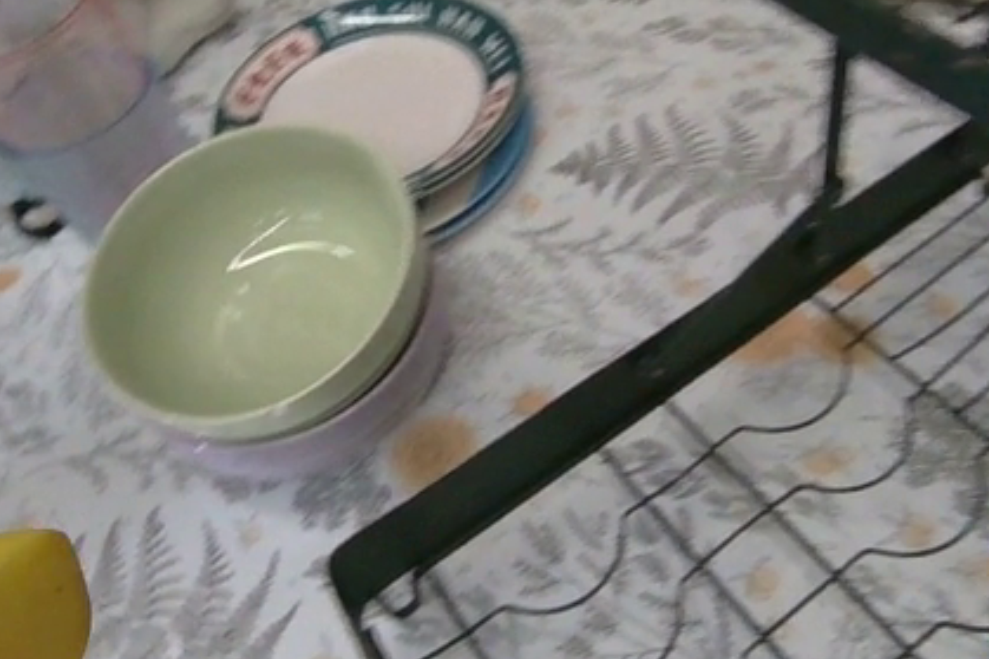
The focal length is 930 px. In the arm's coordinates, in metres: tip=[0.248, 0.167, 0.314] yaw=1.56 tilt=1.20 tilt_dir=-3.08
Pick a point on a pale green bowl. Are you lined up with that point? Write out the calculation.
Pale green bowl: pixel (253, 289)
Going straight down, the gripper lands: below the picture
Gap right in the picture: about -0.187 m
Gap up in the picture: about 0.260 m
Picture right, in the arm's axes = (cos(yaw), sin(yaw)) = (cos(1.56), sin(1.56)) = (0.011, 1.000)
Picture up, in the arm's axes = (-sin(yaw), cos(yaw)) = (-1.000, 0.011)
Move = gap right * picture right + gap up * picture up = -0.187 * (0.011, 1.000) + 0.260 * (-1.000, 0.011) = (-0.262, -0.184) m
New position = tip + move = (0.248, 0.167) + (-0.262, -0.184) = (-0.014, -0.017) m
Distance to move = sqrt((-0.262)^2 + (-0.184)^2) = 0.320 m
Lined up (within 0.02 m)? 0.320 >= 0.02, so no
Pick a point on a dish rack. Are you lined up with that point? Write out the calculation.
Dish rack: pixel (695, 577)
Going straight down, the gripper lands: below the picture
Gap right in the picture: about 0.017 m
Gap up in the picture: about 0.117 m
Picture right, in the arm's axes = (cos(yaw), sin(yaw)) = (cos(1.56), sin(1.56)) = (0.011, 1.000)
Picture up, in the arm's axes = (-sin(yaw), cos(yaw)) = (-1.000, 0.011)
Move = gap right * picture right + gap up * picture up = 0.017 * (0.011, 1.000) + 0.117 * (-1.000, 0.011) = (-0.117, 0.018) m
New position = tip + move = (0.248, 0.167) + (-0.117, 0.018) = (0.131, 0.185) m
Distance to move = sqrt((-0.117)^2 + 0.018^2) = 0.118 m
Lined up (within 0.02 m)? 0.118 >= 0.02, so no
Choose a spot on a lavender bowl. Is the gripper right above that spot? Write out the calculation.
Lavender bowl: pixel (331, 442)
Going straight down, the gripper lands: below the picture
Gap right in the picture: about -0.131 m
Gap up in the picture: about 0.166 m
Picture right, in the arm's axes = (cos(yaw), sin(yaw)) = (cos(1.56), sin(1.56)) = (0.011, 1.000)
Picture up, in the arm's axes = (-sin(yaw), cos(yaw)) = (-1.000, 0.011)
Move = gap right * picture right + gap up * picture up = -0.131 * (0.011, 1.000) + 0.166 * (-1.000, 0.011) = (-0.167, -0.129) m
New position = tip + move = (0.248, 0.167) + (-0.167, -0.129) = (0.081, 0.038) m
Distance to move = sqrt((-0.167)^2 + (-0.129)^2) = 0.211 m
Lined up (within 0.02 m)? 0.211 >= 0.02, so no
